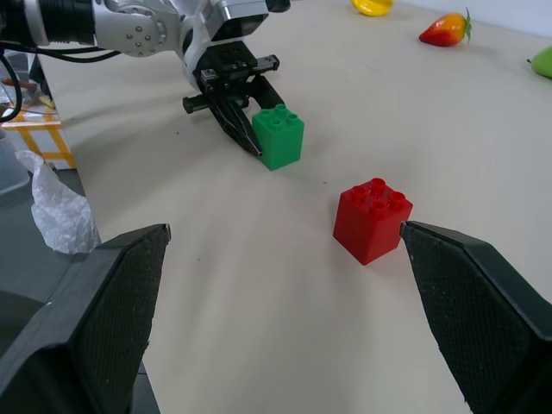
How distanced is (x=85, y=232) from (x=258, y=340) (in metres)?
1.275

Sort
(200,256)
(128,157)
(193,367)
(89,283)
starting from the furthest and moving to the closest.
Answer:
(128,157) → (200,256) → (193,367) → (89,283)

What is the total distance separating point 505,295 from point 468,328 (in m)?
0.013

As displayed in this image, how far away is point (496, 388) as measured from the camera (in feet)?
0.208

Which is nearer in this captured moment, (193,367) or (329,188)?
(193,367)

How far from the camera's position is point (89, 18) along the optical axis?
29.7 cm

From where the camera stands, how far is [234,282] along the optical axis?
7.79 inches

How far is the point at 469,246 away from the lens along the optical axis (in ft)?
0.246

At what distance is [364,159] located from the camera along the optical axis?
0.291m

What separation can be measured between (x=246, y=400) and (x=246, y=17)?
25.9cm

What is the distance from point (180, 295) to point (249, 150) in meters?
0.144

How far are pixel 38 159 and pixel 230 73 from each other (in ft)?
3.566

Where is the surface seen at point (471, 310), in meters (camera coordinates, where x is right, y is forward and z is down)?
(0.041, 0.070, 0.022)

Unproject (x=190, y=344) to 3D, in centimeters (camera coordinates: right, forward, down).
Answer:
(-4.1, 17.0, 7.0)

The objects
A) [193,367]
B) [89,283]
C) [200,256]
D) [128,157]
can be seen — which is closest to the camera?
[89,283]

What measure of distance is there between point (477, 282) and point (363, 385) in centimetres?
10.8

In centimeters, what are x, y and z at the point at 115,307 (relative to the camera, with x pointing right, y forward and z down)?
(-3.1, 6.6, 2.0)

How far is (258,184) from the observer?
0.267 metres

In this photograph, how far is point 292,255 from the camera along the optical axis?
21.3 centimetres

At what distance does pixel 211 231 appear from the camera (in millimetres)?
229

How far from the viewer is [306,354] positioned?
165 millimetres

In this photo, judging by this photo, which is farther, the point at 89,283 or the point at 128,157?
the point at 128,157

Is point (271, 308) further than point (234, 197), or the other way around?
point (234, 197)
